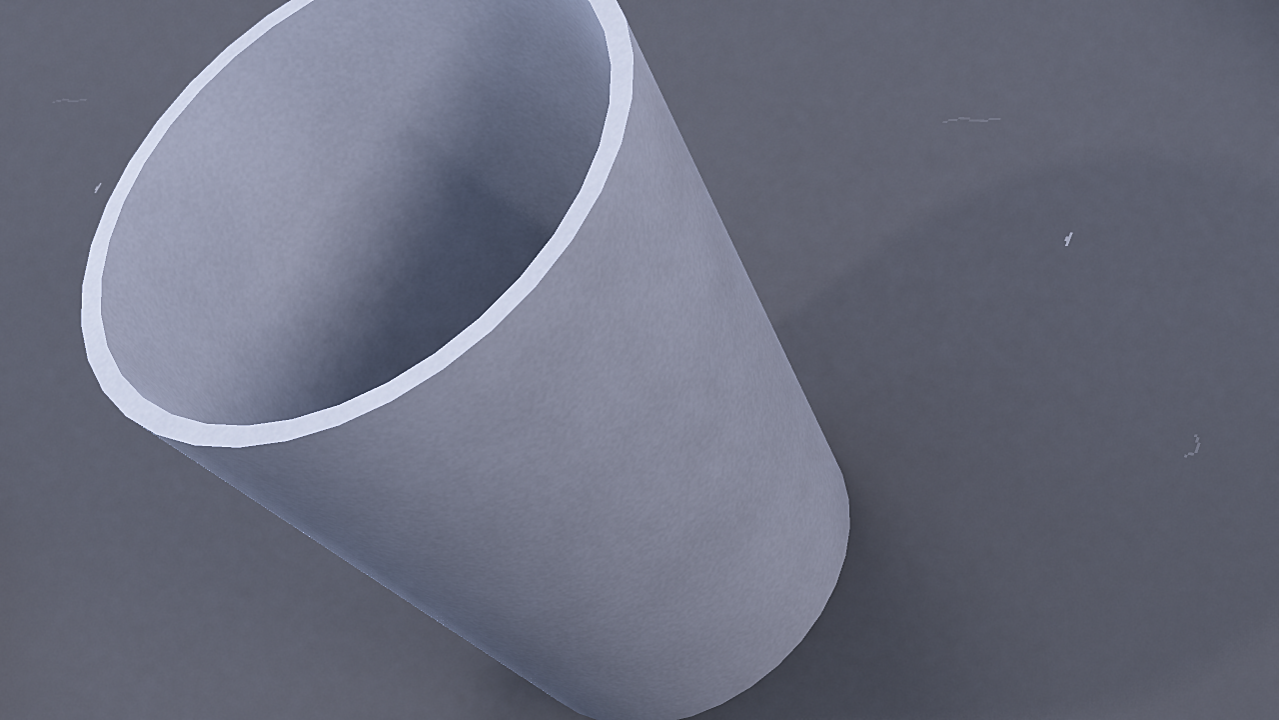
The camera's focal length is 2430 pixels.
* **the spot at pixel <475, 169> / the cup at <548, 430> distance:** 2.7 inches
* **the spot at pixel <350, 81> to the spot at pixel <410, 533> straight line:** 2.8 inches
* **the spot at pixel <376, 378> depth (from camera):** 13.8 inches
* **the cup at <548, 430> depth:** 11.3 inches
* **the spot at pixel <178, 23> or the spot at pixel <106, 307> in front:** the spot at pixel <106, 307>
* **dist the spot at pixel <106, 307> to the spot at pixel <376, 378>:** 2.1 inches
